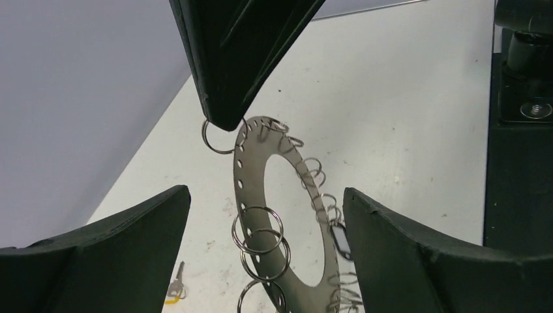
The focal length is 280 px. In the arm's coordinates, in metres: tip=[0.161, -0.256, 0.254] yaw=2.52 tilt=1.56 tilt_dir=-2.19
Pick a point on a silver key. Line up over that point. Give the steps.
Silver key: at (175, 289)
Going straight down, the gripper lands at: (354, 296)
Offset right in the image ≈ -0.265 m
Offset up in the image ≈ 0.030 m
Image right, in the arm's axes = (cos(yaw), sin(yaw)) = (cos(2.52), sin(2.52)) = (-0.813, 0.582)
Image up, in the arm's axes = (-sin(yaw), cos(yaw)) = (-0.582, -0.813)
Move = offset right * image right + offset up * image up = -0.265 * (-0.813, 0.582) + 0.030 * (-0.582, -0.813) = (0.198, -0.179) m
New position = tip + move = (0.161, -0.256) + (0.198, -0.179) = (0.359, -0.435) m
Distance to move = sqrt(0.198^2 + (-0.179)^2) = 0.267 m
Lined up to begin with (within 0.02 m)? 0.267 >= 0.02, so no
